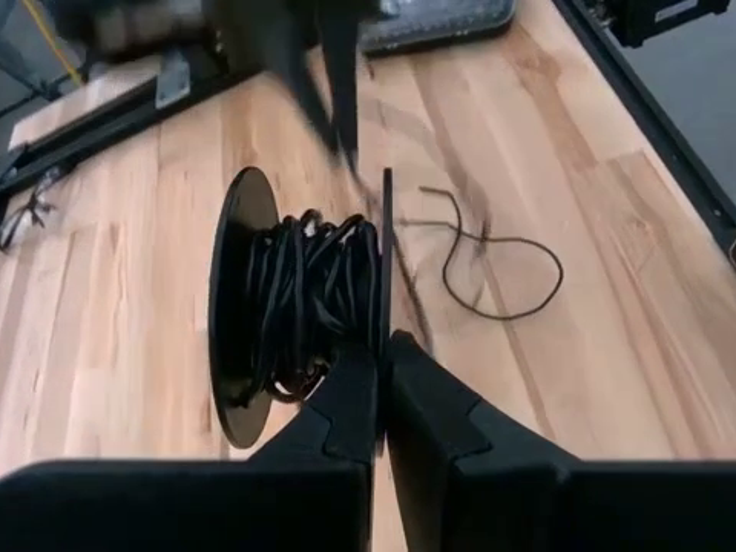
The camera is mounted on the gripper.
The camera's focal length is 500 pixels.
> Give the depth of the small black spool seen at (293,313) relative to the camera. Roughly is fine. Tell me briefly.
Looks like 0.12 metres.
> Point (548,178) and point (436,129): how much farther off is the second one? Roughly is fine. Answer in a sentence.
Depth difference is 0.06 metres.
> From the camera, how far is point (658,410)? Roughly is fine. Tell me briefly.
Estimated at 0.30 metres.
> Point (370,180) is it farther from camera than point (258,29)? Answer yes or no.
Yes
